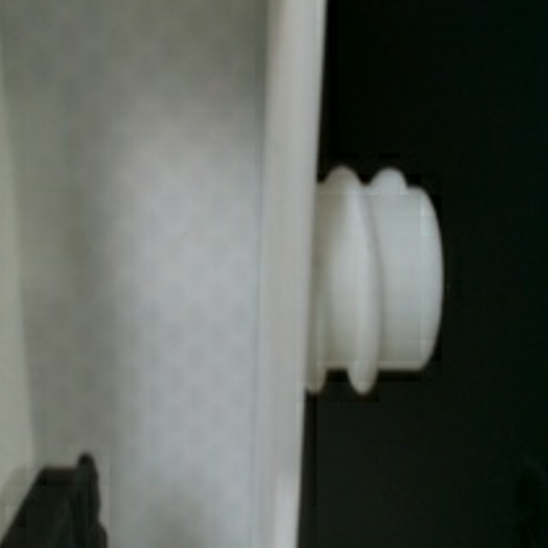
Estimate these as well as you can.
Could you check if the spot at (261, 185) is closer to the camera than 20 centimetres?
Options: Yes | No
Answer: Yes
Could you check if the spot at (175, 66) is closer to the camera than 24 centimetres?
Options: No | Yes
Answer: Yes
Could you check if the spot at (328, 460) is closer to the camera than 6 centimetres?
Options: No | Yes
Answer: No
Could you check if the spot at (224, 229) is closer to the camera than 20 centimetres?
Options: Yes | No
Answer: Yes
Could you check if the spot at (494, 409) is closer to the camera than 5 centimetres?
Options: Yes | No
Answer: No
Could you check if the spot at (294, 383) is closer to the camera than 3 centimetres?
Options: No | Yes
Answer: No
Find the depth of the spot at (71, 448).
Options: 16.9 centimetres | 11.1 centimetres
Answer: 11.1 centimetres
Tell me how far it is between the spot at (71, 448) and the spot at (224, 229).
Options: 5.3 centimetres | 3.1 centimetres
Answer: 5.3 centimetres
